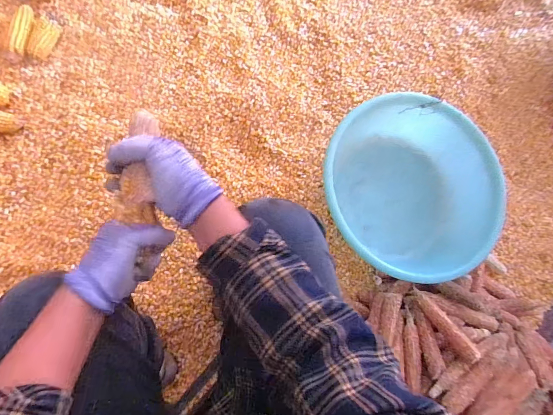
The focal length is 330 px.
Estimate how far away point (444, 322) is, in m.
0.617
